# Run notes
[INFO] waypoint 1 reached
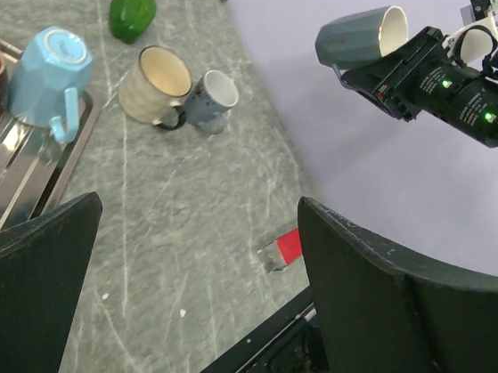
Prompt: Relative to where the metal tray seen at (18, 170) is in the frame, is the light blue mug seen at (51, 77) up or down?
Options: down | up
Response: up

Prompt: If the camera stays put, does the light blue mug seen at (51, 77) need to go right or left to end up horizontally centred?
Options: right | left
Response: right

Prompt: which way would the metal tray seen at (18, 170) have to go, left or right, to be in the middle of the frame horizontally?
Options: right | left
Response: right

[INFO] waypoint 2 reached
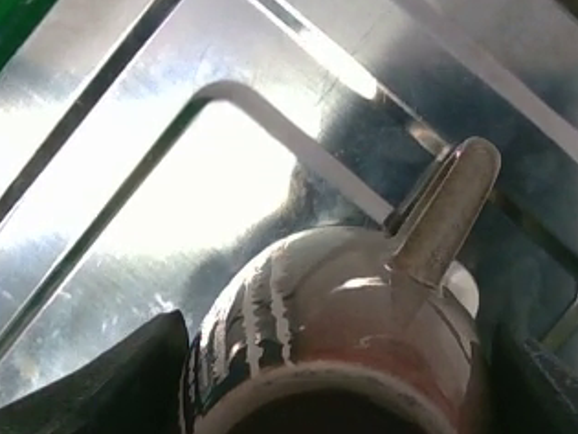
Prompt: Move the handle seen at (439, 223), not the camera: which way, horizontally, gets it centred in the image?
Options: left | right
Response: left

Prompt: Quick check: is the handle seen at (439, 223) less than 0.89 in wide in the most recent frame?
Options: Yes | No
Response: Yes

